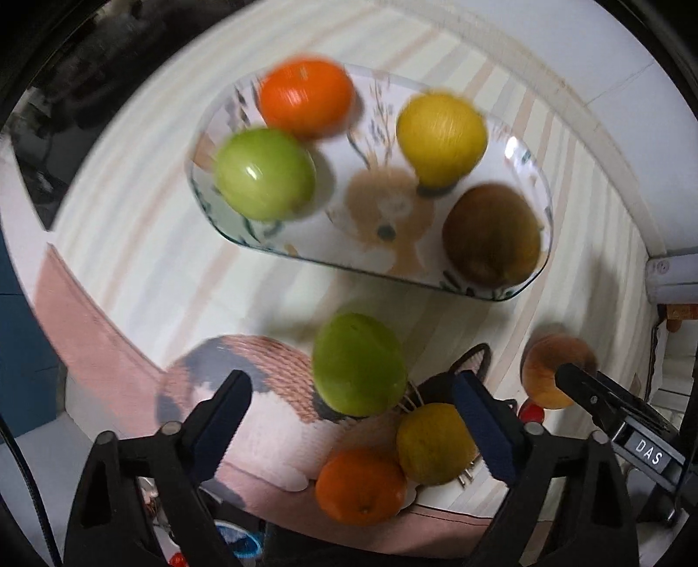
Of the spot at (512, 167) and the spot at (197, 165), which one is farther from the camera?
spot at (512, 167)
which one closer to camera, the spot at (267, 206) or the spot at (413, 522)?
spot at (267, 206)
Checking: how far is the spot at (357, 450) from my camera right now? Use meters. No need to be exact. Leave out the unit.
0.16
Any idea how far the spot at (512, 167) is from the spot at (270, 423)? Use meters. No need to be exact. Leave out the unit.
0.28
how far away is the spot at (270, 423) from the camera in this shot
Use meters. No need to be exact. Leave out the unit.
0.17
